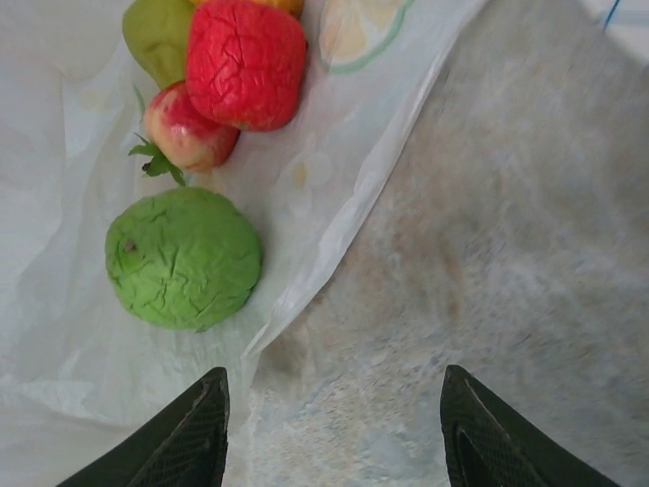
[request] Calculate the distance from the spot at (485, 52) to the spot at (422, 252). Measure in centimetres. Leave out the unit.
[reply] 7.0
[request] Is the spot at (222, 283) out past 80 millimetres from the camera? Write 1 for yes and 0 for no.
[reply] 1
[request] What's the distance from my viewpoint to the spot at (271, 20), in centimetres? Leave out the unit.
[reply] 17.6
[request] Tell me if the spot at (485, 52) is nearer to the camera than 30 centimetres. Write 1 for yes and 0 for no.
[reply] 1
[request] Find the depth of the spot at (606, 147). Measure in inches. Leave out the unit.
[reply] 4.0
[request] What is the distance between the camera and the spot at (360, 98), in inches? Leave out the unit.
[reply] 6.8
